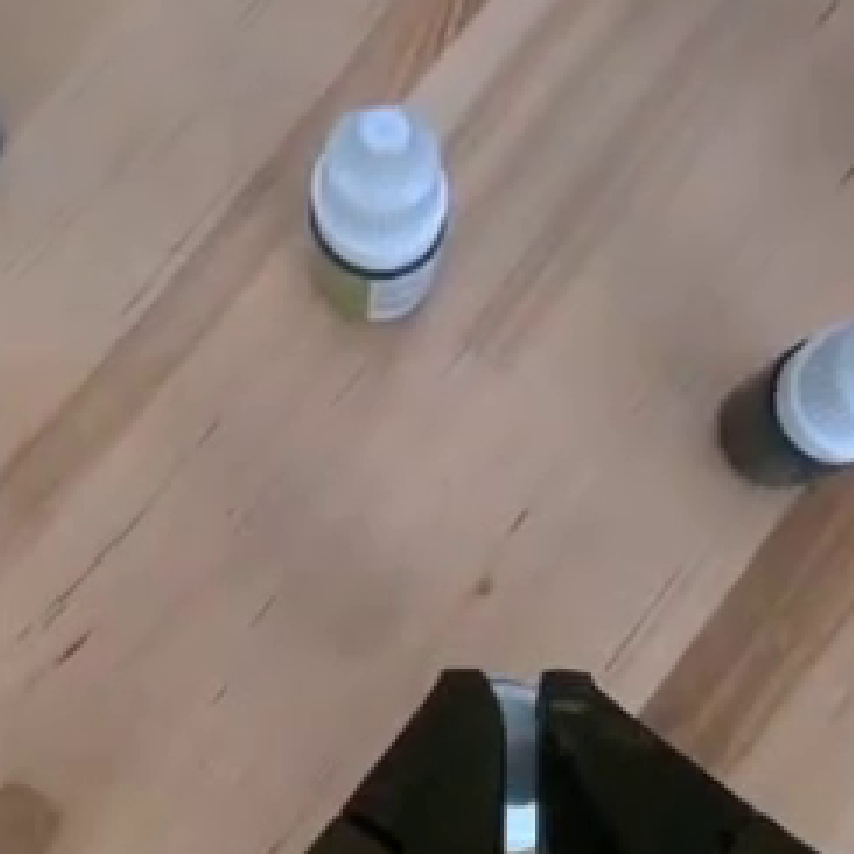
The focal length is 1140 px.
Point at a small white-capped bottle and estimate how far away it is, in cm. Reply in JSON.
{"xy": [376, 183], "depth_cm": 13.4}
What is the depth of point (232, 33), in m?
0.18
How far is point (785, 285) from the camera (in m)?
0.18
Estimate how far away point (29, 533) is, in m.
0.17
